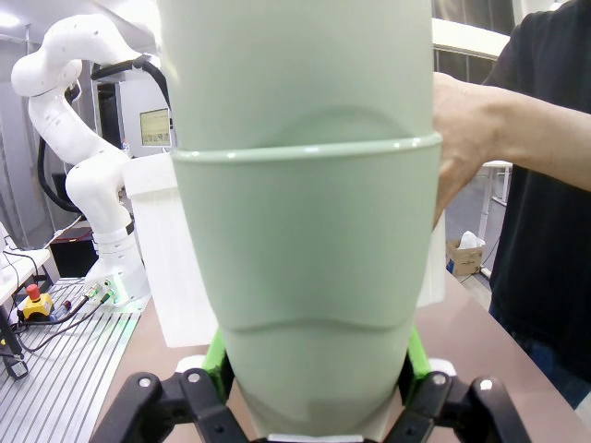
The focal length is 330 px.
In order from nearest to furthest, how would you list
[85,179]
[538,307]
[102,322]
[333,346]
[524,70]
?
[333,346] < [524,70] < [538,307] < [85,179] < [102,322]

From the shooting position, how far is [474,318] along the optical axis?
0.487 m

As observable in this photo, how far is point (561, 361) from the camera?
0.396m

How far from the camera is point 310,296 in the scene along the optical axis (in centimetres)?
7.6

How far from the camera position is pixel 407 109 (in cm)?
6.4

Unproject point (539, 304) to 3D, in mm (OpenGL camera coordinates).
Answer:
(406, -117, -438)

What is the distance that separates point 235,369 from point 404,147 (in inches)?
3.50

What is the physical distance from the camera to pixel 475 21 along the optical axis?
4.728 metres

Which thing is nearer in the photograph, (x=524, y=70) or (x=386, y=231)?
(x=386, y=231)

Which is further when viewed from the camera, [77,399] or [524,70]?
[77,399]

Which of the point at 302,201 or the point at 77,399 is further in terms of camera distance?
the point at 77,399

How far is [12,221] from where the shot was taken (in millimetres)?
2763

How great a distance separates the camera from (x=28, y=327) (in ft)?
2.332

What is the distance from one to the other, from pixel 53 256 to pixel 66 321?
1.681m

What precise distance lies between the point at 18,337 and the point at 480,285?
8.575 ft

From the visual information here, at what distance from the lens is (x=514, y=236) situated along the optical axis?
495 millimetres

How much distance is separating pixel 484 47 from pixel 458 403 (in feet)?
23.182

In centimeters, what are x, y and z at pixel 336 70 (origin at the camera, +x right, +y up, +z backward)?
(0.8, 3.1, -5.7)

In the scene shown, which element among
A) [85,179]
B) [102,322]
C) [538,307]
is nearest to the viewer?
[538,307]

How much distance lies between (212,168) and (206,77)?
0.019 metres

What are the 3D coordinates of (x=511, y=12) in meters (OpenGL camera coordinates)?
(4.322, 4.438, -4.556)

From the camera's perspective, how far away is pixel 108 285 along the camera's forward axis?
0.799 metres

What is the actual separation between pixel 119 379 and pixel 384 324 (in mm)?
463
